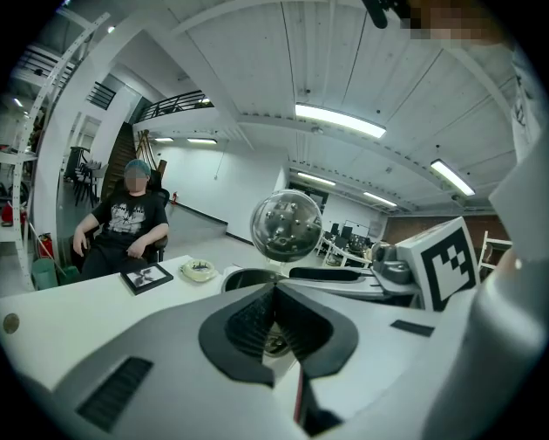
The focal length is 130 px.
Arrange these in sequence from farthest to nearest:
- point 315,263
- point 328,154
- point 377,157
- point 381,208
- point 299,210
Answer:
point 381,208, point 315,263, point 328,154, point 377,157, point 299,210

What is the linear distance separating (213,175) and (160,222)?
344.2 cm

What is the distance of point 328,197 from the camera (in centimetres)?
437.6

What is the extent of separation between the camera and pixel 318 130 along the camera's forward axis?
171.2cm

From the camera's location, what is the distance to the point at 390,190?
3.23m

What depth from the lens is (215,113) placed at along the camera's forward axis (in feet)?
7.99

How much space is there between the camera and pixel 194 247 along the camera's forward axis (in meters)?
2.33

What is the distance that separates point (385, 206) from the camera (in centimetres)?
387.1

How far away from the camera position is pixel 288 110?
188.8 cm

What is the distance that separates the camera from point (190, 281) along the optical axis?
401mm

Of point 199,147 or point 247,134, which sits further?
point 199,147

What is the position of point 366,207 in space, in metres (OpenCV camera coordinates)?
(3.280, -0.461, 4.141)

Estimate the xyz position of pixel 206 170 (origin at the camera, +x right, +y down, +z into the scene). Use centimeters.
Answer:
(-217.9, -158.0, 379.5)

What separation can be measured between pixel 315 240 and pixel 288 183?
4943 millimetres

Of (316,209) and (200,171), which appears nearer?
(316,209)

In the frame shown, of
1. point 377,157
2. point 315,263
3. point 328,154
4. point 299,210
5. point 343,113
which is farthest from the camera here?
point 315,263

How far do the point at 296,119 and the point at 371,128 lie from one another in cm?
135.6

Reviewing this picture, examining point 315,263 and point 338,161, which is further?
point 315,263

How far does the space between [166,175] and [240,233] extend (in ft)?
12.76

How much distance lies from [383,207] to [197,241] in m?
5.90

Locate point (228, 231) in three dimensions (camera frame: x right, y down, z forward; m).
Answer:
(-1.325, 0.340, 3.685)

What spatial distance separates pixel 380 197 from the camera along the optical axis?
10.831 feet

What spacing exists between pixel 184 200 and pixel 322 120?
4.53 meters
